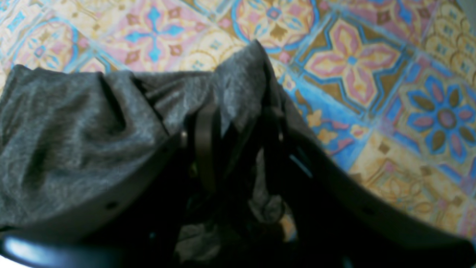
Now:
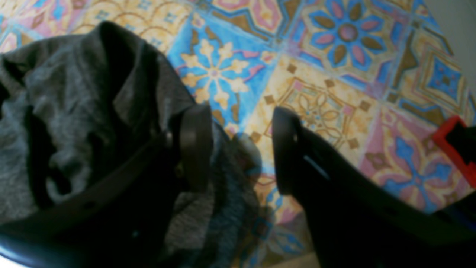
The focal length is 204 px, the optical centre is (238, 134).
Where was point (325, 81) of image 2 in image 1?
[421, 168]
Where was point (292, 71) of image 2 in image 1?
[384, 151]
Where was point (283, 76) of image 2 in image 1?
[374, 154]
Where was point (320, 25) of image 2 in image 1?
[419, 106]
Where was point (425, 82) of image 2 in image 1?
out of view
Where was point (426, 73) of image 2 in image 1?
out of view
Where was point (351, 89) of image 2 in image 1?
[448, 181]
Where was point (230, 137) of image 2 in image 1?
hidden
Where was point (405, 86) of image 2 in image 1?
out of view
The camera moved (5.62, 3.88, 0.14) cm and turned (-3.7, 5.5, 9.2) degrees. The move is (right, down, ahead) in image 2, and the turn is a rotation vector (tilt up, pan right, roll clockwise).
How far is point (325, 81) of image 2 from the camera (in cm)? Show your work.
Same point in image 1: (421, 168)
Lens distortion: small
Corrected for the turn = (421, 168) rotated by (3.7, -5.5, -9.2) degrees = (390, 127)
Parallax in x = 390 - 325 = 65 px
Pixels from centre = 390 - 238 = 152 px
Depth = (focal length · move right - pixels from centre · move ahead) / parallax = (204 · 5.62 - 152 · 0.14) / 65 = (1146.48 - 21.28) / 65 = 1125.2 / 65 = 17.3 cm
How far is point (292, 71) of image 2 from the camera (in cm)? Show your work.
Same point in image 1: (384, 151)
Lens distortion: small
Corrected for the turn = (384, 151) rotated by (3.7, -5.5, -9.2) degrees = (356, 117)
Parallax in x = 356 - 292 = 64 px
Pixels from centre = 356 - 238 = 118 px
Depth = (focal length · move right - pixels from centre · move ahead) / parallax = (204 · 5.62 - 118 · 0.14) / 64 = (1146.48 - 16.52) / 64 = 1129.96 / 64 = 17.7 cm
